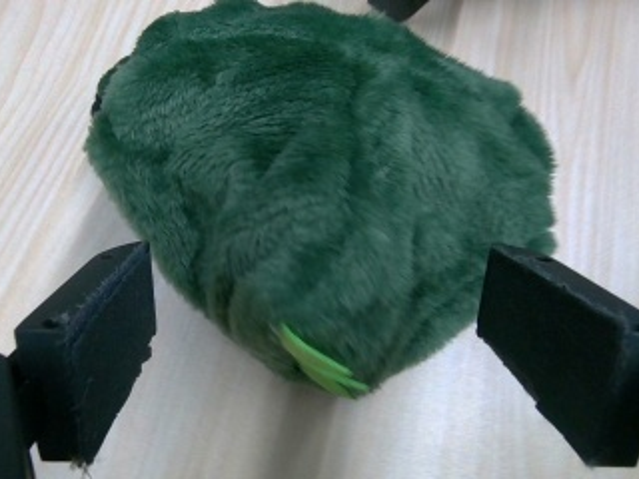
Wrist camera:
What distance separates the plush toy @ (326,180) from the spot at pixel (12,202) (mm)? about 155 mm
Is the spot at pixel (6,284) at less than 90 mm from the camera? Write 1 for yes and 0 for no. 0
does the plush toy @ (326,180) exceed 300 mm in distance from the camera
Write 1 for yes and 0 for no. 0
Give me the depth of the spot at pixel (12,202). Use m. about 0.184 m
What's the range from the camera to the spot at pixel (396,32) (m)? about 0.145 m
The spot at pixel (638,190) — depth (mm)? about 206 mm
